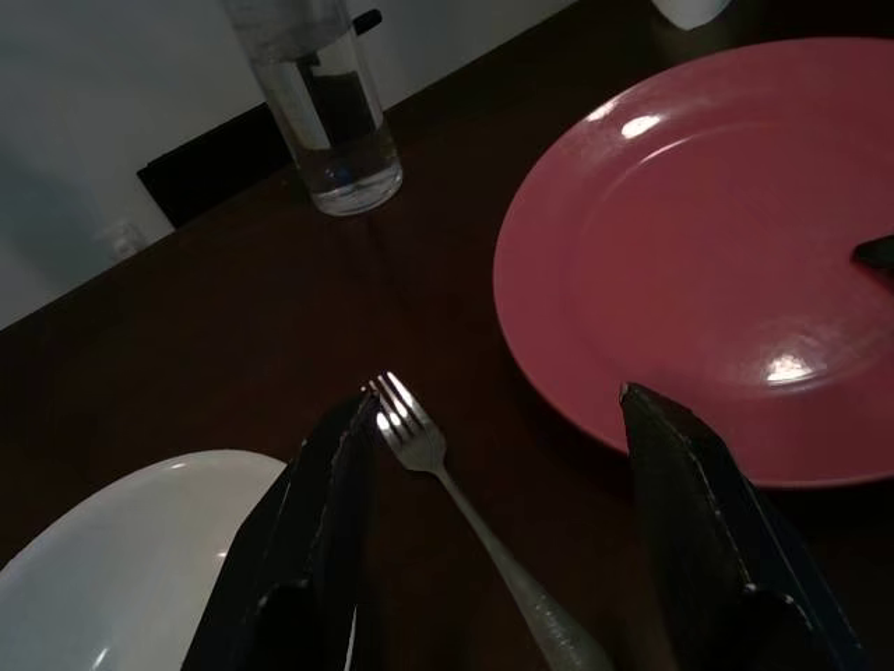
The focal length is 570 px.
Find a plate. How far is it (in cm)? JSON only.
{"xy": [678, 238], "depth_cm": 25.3}
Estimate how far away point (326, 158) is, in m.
0.376
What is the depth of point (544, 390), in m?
0.204
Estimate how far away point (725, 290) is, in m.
0.227
